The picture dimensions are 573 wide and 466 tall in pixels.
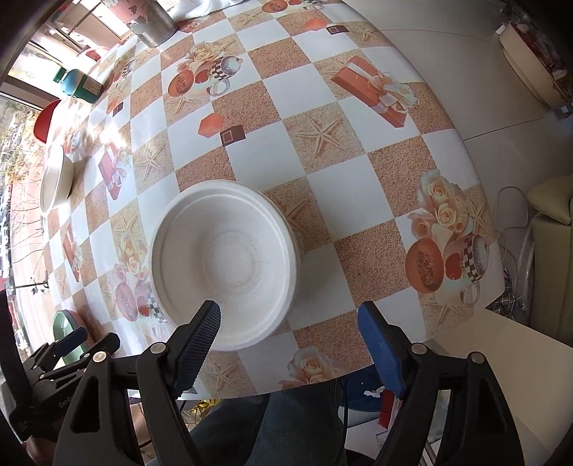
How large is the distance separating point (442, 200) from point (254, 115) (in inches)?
7.99

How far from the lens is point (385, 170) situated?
0.18 m

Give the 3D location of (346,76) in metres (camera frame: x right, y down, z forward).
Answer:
(0.063, -0.179, 0.178)

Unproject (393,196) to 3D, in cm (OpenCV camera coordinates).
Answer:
(9.5, -4.2, 17.8)

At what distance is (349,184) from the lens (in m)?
0.18

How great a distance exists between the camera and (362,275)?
0.18 metres

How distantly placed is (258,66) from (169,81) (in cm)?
13.2

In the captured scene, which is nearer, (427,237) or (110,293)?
(427,237)

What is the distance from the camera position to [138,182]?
0.703 ft

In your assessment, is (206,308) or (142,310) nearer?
(206,308)

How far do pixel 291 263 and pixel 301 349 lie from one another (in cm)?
10.2

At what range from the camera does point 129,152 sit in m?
0.22

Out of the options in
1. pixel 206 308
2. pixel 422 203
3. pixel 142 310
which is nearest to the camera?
pixel 206 308

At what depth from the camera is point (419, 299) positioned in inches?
6.91

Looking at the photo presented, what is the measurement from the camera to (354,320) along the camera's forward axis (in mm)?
185

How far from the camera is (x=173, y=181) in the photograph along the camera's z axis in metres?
0.21

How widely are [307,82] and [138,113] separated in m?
0.23

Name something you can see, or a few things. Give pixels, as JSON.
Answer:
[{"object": "teal bottle", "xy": [81, 84]}, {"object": "cream sofa", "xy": [553, 212]}, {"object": "metal pot", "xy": [154, 21]}]
